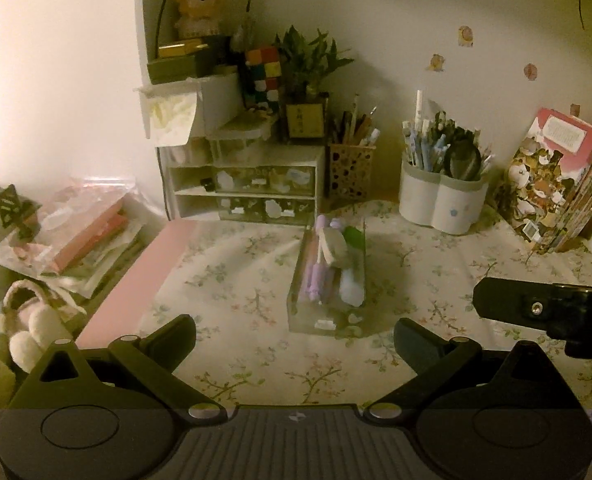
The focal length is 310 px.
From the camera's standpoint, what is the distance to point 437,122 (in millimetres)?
374

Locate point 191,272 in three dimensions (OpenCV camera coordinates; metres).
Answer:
(-0.131, 0.040, 0.369)

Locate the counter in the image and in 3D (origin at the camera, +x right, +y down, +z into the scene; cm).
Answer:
[441, 268], at (19.0, 3.6, 36.8)

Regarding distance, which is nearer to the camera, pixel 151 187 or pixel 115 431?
pixel 115 431

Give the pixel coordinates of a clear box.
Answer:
(327, 284)

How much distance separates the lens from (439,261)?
1.247 feet

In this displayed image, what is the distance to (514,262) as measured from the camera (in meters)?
0.368

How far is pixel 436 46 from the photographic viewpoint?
398mm

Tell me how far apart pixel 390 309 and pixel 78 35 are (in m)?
0.788

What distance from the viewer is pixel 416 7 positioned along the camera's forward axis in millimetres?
365

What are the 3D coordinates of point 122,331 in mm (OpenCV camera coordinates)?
(-195, 101, 295)

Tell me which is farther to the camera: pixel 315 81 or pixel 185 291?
pixel 315 81

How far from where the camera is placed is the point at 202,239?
0.431 metres

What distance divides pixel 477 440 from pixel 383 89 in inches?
20.67

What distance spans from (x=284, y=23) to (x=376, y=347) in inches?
19.34

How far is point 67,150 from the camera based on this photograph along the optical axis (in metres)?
0.601

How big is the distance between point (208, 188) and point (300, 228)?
0.152m

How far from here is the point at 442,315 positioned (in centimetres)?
30.4

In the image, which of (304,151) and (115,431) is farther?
(304,151)

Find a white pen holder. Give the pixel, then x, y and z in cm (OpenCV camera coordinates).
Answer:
(441, 202), at (21.1, -5.5, 40.7)

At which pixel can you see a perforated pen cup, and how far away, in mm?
[349, 172], 494 mm
